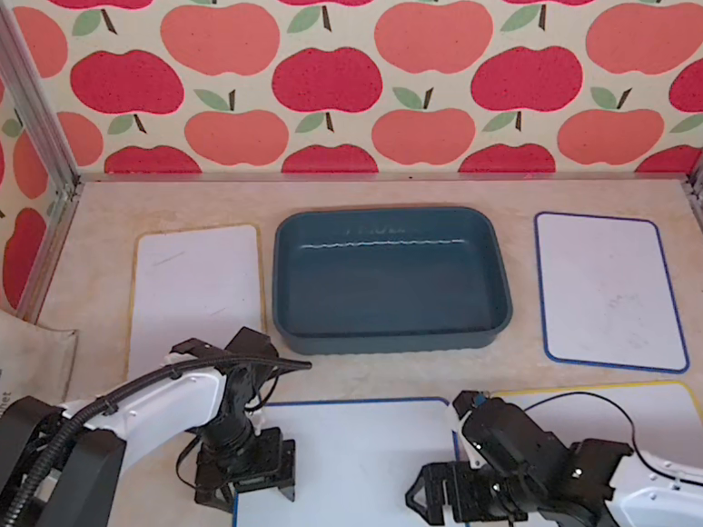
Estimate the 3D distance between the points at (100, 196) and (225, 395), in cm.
68.6
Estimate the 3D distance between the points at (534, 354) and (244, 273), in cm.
47.4
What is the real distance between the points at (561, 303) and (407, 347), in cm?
26.5
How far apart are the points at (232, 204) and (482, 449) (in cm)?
68.3
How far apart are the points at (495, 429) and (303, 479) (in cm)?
34.5
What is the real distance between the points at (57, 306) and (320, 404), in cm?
45.8
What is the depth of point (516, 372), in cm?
97.7
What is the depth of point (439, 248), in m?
1.130
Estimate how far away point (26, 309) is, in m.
1.111
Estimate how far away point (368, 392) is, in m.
0.962
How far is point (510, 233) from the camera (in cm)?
116.7
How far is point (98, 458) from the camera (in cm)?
45.9
